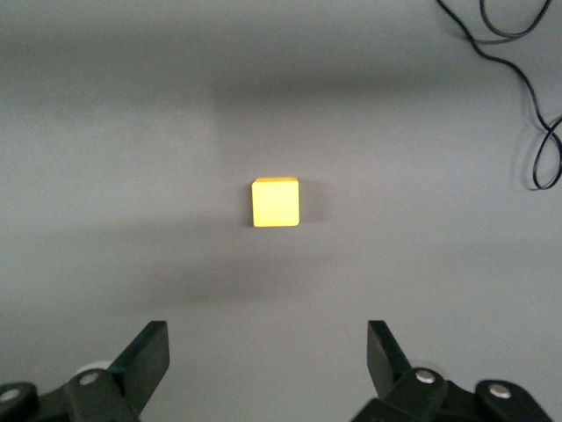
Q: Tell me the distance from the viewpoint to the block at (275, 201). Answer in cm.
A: About 37 cm from the camera.
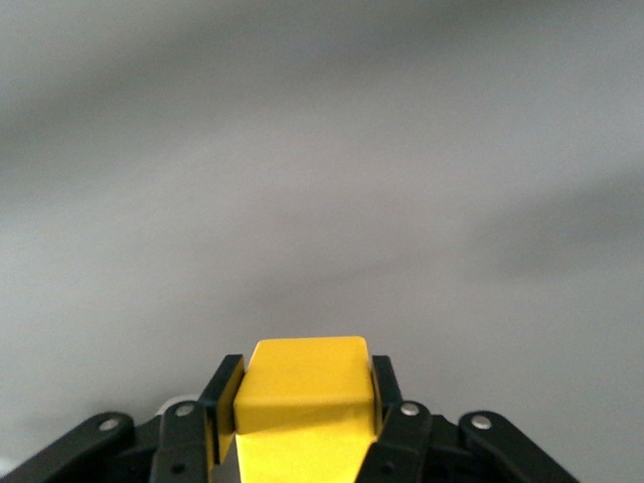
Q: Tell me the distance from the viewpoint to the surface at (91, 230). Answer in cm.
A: About 42 cm from the camera.
